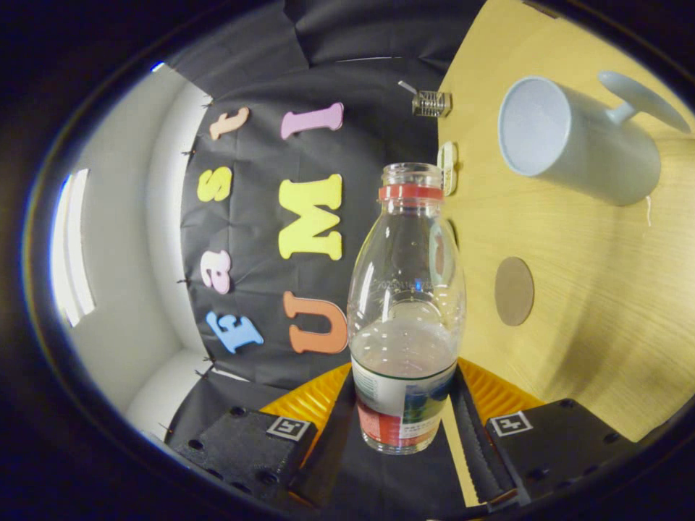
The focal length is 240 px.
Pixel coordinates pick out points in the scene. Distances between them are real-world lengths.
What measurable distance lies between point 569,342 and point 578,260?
0.090m

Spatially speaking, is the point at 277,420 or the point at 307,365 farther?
the point at 307,365

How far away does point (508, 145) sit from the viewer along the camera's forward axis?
0.107 m

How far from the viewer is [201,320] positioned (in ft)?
4.272

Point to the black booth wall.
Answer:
(364, 72)

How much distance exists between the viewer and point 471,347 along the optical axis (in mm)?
357

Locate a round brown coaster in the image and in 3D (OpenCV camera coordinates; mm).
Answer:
(514, 291), at (207, 44, 243)

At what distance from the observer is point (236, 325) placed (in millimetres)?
1189

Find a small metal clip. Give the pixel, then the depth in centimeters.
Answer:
[431,103], 46.5 centimeters

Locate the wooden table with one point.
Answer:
(603, 304)

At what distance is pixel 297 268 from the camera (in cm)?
97.8

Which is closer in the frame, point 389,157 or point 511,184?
point 511,184

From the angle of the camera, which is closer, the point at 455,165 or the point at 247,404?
the point at 455,165

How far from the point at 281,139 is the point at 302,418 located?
1.140 m

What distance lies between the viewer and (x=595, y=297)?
10.9cm

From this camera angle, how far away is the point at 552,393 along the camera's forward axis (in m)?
0.131

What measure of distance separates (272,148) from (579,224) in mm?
1134

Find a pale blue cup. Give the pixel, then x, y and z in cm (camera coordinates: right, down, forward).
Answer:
[578,142], at (10.4, -7.0, 5.7)

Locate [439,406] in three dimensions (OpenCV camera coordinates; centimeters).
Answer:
(4.4, 9.0, 9.7)

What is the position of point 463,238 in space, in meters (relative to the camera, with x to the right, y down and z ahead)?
(0.229, -0.053, 0.431)

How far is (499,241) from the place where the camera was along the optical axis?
28.7 centimetres

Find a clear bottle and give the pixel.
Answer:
(406,289)

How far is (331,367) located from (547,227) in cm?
107.6
